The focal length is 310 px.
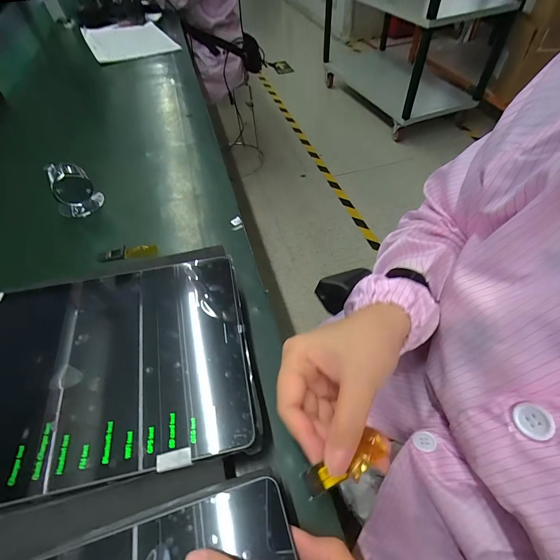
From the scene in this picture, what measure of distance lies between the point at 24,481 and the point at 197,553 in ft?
0.375

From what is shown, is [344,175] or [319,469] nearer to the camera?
[319,469]

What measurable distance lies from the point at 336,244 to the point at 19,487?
1327 mm

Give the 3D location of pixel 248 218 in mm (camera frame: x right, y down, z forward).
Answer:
(-148, -284, 1439)

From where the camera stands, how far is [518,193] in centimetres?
20.0

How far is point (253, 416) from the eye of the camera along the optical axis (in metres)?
0.203

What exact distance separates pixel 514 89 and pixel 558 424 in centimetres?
259.8

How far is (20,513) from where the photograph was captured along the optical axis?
17.4 cm

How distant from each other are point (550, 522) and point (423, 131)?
245.0cm

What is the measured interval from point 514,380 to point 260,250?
1.166 meters

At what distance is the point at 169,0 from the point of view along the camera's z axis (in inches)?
30.38

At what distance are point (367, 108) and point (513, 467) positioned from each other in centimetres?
235.3

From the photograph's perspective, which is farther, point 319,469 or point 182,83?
point 182,83

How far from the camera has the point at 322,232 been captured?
1.459m

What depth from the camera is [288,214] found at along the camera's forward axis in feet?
5.148

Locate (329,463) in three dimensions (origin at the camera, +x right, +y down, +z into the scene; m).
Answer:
(0.029, 0.107, 0.180)

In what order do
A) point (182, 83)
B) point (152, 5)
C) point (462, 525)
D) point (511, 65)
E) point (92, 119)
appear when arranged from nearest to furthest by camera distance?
point (462, 525) → point (182, 83) → point (152, 5) → point (92, 119) → point (511, 65)

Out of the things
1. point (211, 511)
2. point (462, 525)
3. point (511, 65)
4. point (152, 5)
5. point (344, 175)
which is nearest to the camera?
point (211, 511)

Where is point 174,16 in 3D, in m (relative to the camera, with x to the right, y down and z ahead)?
(-0.283, -0.705, 0.828)

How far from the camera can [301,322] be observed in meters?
1.136

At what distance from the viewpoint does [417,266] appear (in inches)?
11.06

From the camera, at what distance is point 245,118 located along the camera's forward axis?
58.60 inches

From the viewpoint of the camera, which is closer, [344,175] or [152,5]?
[152,5]
